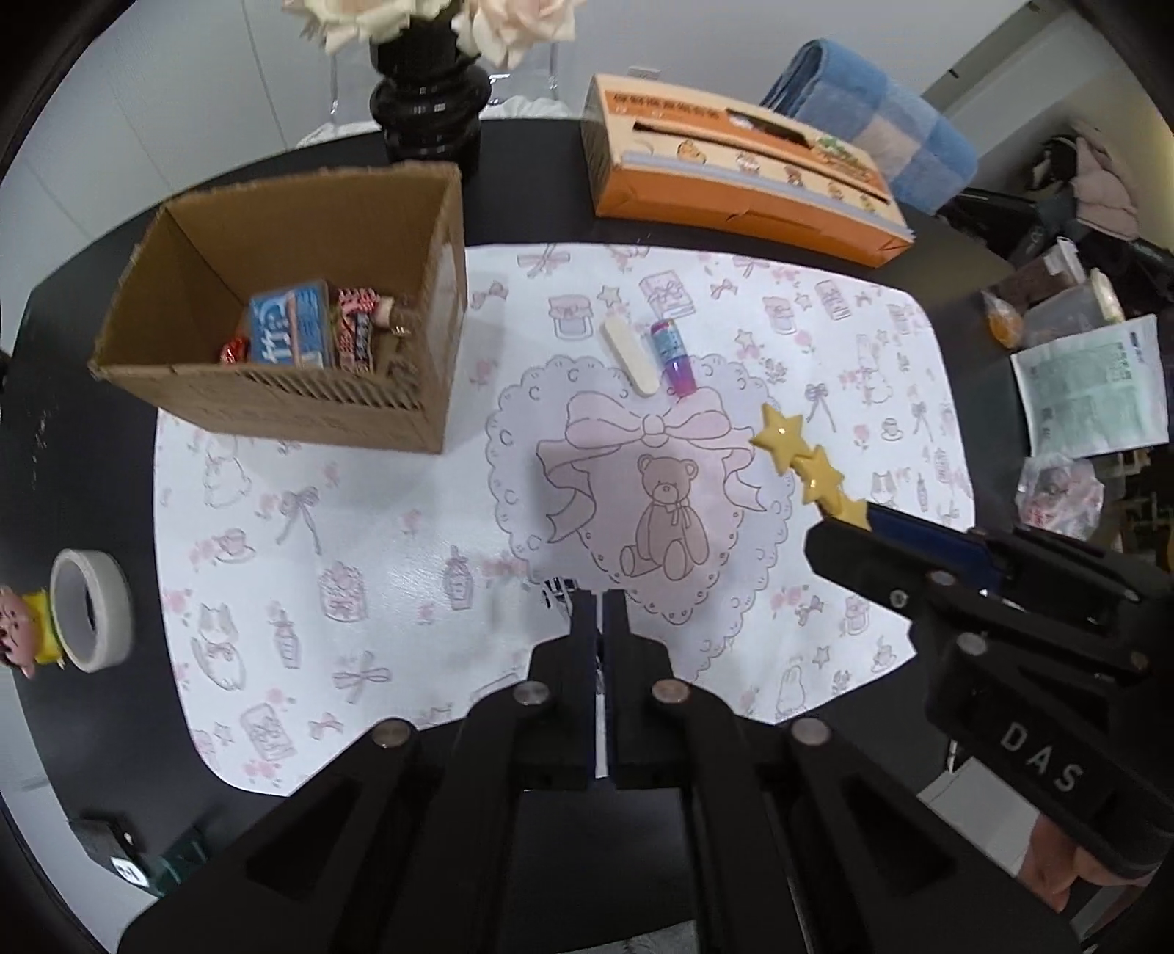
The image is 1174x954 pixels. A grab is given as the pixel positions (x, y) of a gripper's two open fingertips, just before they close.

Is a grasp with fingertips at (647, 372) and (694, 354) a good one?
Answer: Yes

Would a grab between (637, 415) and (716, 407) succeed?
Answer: No

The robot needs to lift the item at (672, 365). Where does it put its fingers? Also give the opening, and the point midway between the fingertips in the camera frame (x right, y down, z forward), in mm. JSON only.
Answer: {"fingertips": [[648, 368], [692, 357]], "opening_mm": 38, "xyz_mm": [53, -90, 317]}

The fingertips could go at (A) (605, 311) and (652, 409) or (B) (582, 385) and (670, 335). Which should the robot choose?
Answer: A

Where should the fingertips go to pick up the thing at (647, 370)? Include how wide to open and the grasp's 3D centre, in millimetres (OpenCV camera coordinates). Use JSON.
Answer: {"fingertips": [[606, 313], [652, 407]], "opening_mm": 77, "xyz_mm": [23, -91, 313]}

